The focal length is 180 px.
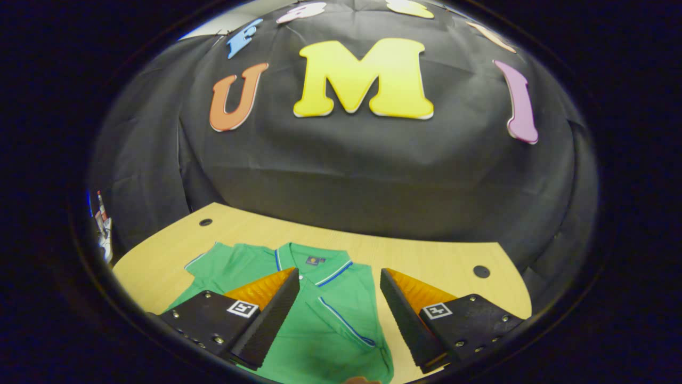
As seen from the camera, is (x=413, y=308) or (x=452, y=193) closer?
(x=413, y=308)

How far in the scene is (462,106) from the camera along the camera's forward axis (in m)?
0.281

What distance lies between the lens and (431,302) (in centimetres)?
7.8

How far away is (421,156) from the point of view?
36.1 cm

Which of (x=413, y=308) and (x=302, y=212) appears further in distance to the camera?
(x=302, y=212)

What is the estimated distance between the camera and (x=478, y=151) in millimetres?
308

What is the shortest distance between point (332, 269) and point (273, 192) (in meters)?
0.331

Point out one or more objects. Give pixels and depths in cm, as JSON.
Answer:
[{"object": "wooden tabletop", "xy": [437, 256], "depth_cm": 36.9}]

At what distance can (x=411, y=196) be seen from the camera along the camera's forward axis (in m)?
0.408

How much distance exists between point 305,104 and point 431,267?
0.567 m

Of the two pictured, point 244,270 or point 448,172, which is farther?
point 448,172

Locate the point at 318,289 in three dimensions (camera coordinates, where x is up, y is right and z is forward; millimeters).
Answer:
(-205, -46, 286)

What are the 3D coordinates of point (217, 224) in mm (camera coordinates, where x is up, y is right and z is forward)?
(-110, -442, 477)

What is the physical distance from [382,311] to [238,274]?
312mm

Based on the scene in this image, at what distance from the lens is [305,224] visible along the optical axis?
539mm

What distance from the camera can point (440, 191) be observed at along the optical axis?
38.1 cm

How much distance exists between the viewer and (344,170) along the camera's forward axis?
427mm

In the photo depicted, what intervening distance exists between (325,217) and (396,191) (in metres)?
0.223
